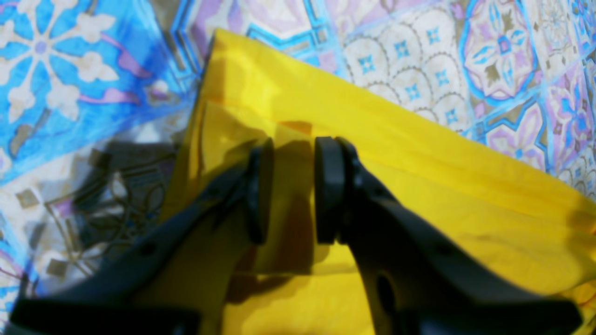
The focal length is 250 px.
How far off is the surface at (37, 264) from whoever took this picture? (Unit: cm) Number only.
10.4
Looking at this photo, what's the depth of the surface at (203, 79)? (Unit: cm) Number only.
11.7
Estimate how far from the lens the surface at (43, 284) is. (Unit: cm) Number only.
10.5
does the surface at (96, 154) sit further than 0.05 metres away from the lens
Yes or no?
Yes
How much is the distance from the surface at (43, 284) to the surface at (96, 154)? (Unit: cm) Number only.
6.0
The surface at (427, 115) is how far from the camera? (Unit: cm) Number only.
16.8
